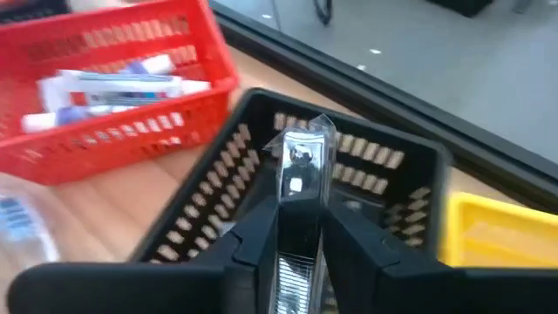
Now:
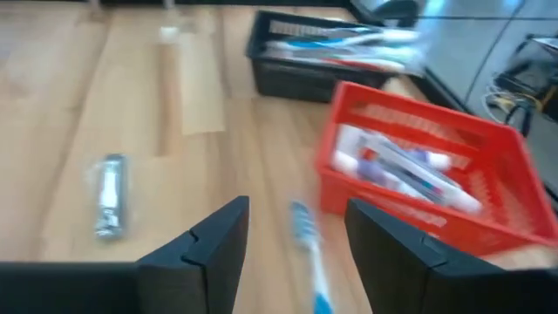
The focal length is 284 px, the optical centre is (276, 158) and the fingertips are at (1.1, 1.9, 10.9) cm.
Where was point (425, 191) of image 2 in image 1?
[149, 101]
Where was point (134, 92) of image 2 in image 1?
out of view
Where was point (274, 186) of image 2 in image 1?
out of view
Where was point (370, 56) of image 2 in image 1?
out of view
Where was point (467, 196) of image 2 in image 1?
[191, 82]
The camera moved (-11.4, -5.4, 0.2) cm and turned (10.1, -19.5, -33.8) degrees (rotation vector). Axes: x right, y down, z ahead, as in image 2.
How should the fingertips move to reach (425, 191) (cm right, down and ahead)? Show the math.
Same point in image 1: (149, 101)
Lens distortion: small
Corrected for the turn = (149, 101) rotated by (-10.1, 19.5, 33.8) degrees = (284, 123)
Parallax in x = 284 - 425 = -141 px
Pixels from centre = 284 - 276 = 8 px
Depth = (focal length * move right - pixels from centre * move ahead) / parallax = (284 * (-11.4) - 8 * 0.2) / (-141) = (-3237.6 - 1.6) / (-141) = -3239.2 / (-141) = 23.0 cm
Right of the camera = (x - centre x) * depth / focal length = (425 - 276) * 23.0 / 284 = 12.1 cm
Down from the camera = (y - centre y) * depth / focal length = (191 - 158) * 23.0 / 284 = 2.7 cm
From the fingertips = (right, down, depth) - fingertips = (12.1, 2.7, 23.0) - (1.1, 1.9, 10.9) = (11.0, 0.8, 12.1) cm
Between the fingers? no
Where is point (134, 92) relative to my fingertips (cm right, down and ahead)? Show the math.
Same point in image 1: out of view, so can't triangulate
Depth by eye ≈ 29.9 cm
Right of the camera ≈ -15.1 cm
Down from the camera ≈ -7.0 cm
From the fingertips = (right, down, depth) - fingertips = (-15.1, -7.0, 29.9) - (1.1, 1.9, 10.9) = (-16.2, -8.9, 19.0) cm
Between the fingers? no
